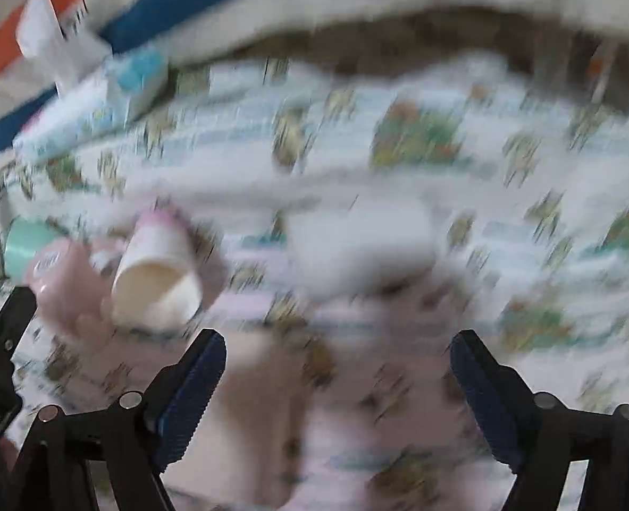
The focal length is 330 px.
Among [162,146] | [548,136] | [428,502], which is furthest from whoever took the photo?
[162,146]

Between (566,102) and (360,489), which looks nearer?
(360,489)

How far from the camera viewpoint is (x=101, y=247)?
348 millimetres

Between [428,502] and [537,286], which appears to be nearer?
[428,502]

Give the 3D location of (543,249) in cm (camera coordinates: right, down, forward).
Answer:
(23.9, -0.5, 28.2)

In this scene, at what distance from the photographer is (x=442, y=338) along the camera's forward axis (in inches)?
9.11

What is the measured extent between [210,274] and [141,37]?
0.281 m

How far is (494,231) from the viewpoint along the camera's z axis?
0.293 m

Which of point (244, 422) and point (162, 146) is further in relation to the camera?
point (162, 146)

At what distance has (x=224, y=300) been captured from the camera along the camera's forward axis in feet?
0.962

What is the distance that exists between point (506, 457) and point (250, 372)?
0.203m

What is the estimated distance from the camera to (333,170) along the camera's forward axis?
260 millimetres

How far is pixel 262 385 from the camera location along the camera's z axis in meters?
0.227

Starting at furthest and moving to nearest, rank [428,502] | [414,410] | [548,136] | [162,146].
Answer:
[162,146]
[548,136]
[414,410]
[428,502]

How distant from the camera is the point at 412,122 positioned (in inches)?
9.08

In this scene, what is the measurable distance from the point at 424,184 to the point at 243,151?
15.5 centimetres

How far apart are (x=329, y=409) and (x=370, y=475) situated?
55mm

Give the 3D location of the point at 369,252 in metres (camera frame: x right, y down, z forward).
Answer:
(0.039, -0.002, 0.232)

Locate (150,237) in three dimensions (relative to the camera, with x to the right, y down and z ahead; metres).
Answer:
(-0.143, -0.014, 0.260)

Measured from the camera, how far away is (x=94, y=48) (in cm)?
24.7

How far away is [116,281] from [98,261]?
16.5 centimetres

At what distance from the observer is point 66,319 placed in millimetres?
229

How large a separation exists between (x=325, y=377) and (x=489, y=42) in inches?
15.80
